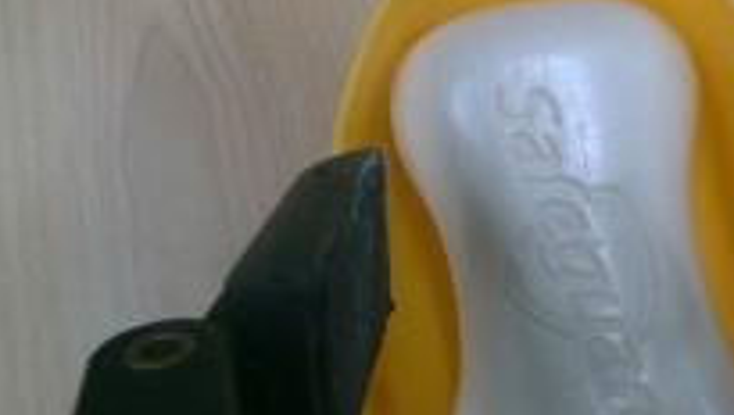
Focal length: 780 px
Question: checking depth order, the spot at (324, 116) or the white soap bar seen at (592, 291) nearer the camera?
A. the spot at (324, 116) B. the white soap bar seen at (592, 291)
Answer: B

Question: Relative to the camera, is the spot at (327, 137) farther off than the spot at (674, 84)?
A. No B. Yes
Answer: B

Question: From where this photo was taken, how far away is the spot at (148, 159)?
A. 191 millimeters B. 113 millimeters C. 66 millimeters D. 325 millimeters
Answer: A

